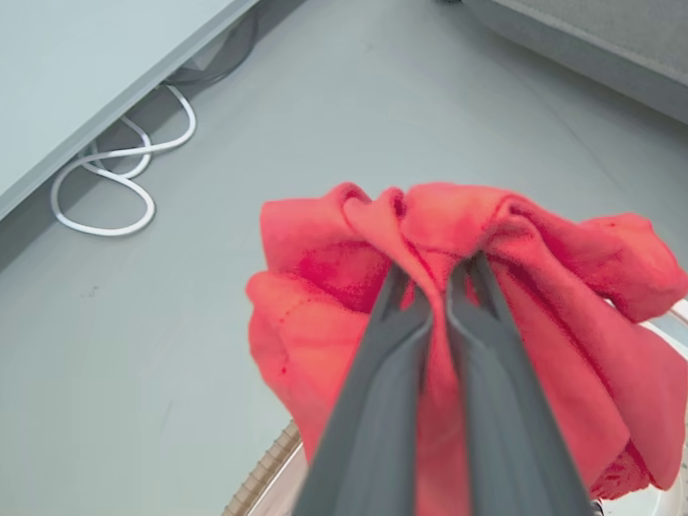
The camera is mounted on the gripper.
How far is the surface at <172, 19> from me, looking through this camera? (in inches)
about 22.8 in

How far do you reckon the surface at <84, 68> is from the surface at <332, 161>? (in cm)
about 26.7 cm

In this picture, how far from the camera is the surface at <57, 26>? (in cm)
about 51.4 cm

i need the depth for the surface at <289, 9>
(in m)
about 0.700 m

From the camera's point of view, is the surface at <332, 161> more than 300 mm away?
yes

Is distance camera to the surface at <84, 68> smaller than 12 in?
no

